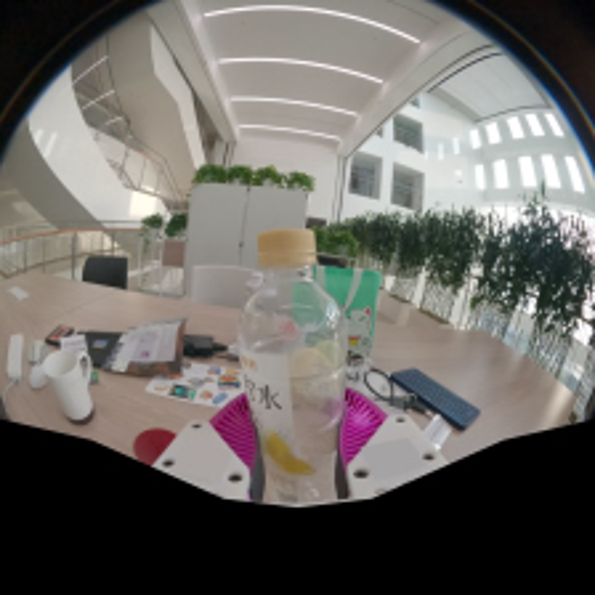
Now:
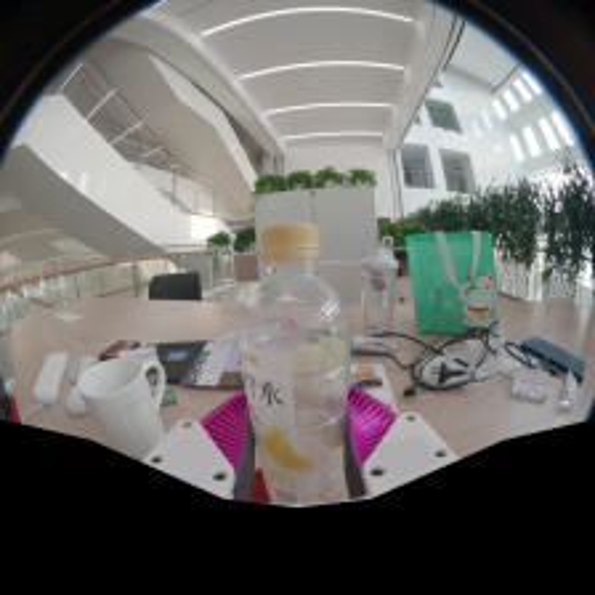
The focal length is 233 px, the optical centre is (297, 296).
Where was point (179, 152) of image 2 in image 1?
[137, 125]
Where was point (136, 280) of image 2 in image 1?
[74, 250]
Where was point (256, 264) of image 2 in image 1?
[183, 250]
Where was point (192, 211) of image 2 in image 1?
[136, 186]
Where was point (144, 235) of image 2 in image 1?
[88, 207]
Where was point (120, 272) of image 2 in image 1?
[61, 240]
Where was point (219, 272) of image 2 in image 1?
[148, 253]
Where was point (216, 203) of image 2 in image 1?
[160, 181]
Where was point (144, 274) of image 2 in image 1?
[82, 245]
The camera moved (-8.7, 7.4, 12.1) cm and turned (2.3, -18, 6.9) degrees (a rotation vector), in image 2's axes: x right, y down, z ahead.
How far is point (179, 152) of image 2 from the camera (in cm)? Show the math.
In image 1: (137, 125)
Lens distortion: too large to triangulate
Depth ≈ 448.0 cm
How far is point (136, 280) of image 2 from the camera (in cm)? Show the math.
In image 1: (74, 250)
Lens distortion: too large to triangulate
Depth ≈ 348.7 cm
